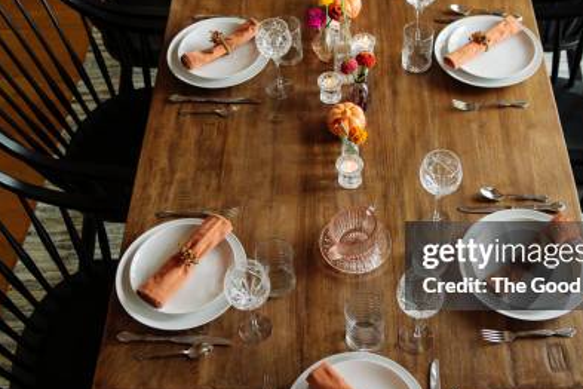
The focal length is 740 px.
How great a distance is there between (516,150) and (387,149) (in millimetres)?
272

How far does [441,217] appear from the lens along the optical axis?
4.80ft

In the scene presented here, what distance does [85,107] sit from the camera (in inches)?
81.7

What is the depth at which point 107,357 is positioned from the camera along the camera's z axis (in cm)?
133

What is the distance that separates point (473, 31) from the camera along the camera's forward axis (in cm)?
178

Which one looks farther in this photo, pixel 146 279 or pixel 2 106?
pixel 2 106

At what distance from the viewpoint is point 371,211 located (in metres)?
1.48

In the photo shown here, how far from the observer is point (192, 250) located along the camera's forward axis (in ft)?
4.66

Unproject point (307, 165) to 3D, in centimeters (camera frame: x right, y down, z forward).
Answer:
(3, -6, 158)

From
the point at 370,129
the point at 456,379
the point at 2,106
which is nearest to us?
the point at 456,379

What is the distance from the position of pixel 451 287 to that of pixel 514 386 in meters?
0.21

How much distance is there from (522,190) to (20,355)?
113 cm

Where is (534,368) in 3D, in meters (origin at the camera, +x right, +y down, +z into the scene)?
(0.41, 0.30, 1.26)

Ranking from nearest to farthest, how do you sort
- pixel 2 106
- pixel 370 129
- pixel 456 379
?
pixel 456 379 < pixel 370 129 < pixel 2 106

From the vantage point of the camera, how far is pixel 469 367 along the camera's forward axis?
1269mm

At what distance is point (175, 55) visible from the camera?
1798 millimetres

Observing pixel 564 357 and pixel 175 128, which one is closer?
pixel 564 357

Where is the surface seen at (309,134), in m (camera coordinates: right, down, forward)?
(0.04, -0.13, 1.63)

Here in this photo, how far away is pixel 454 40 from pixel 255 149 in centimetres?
56

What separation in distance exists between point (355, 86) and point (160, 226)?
544 millimetres

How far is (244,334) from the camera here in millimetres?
1340

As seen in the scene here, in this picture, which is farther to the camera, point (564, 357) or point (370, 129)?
point (370, 129)

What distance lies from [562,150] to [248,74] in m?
0.73
